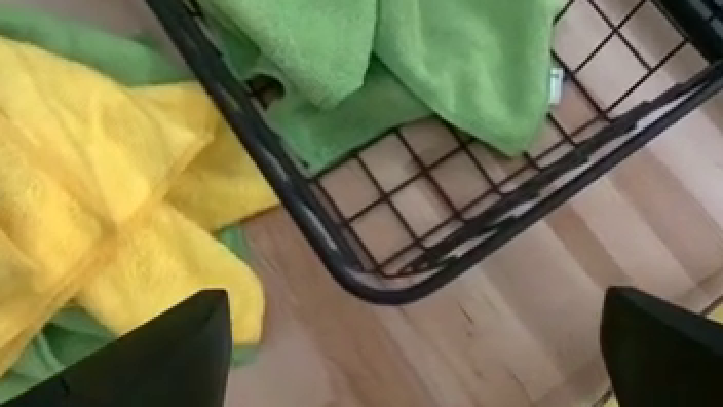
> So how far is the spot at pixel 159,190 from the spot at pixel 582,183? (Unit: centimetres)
18.5 centimetres
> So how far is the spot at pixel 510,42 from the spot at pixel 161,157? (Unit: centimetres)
19.1 centimetres
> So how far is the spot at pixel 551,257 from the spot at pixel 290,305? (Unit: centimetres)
13.8 centimetres
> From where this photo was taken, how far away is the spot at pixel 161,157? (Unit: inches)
12.1 inches
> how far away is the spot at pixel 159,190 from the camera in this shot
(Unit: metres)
0.306 metres
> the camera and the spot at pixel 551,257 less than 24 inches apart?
yes
